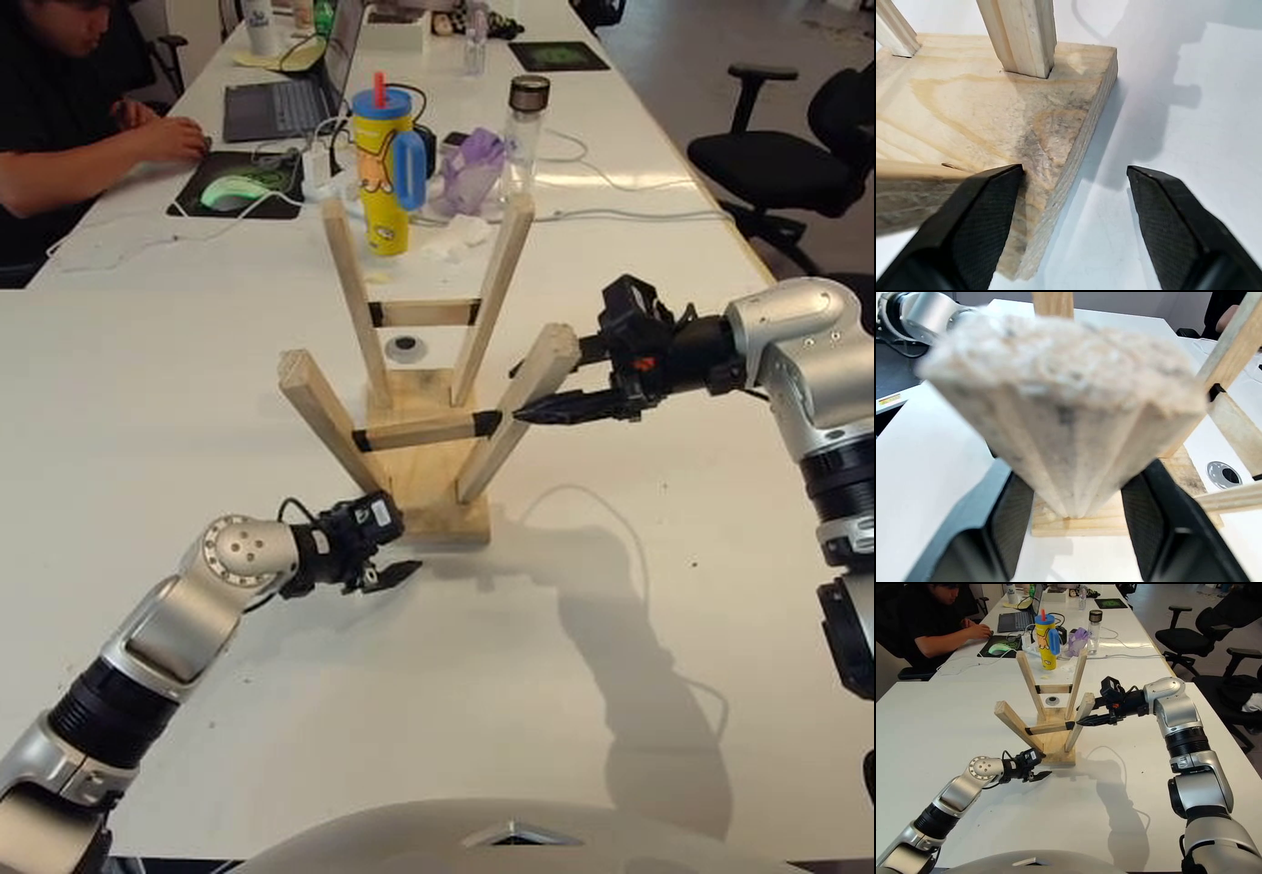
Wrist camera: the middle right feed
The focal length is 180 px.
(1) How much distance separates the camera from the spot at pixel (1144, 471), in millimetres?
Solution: Seen from the camera, the spot at pixel (1144, 471) lies at a depth of 67 millimetres.
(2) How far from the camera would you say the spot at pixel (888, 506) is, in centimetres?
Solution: The spot at pixel (888, 506) has a depth from the camera of 22.1 centimetres.
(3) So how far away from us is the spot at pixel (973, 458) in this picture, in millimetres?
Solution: The range from the camera to the spot at pixel (973, 458) is 269 millimetres.
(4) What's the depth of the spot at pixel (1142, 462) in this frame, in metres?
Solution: The camera sees the spot at pixel (1142, 462) at a depth of 0.060 metres.
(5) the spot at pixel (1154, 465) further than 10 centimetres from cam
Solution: No.
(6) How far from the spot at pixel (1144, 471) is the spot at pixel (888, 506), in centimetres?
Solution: The 3D distance between the spot at pixel (888, 506) and the spot at pixel (1144, 471) comes to 30.2 centimetres.
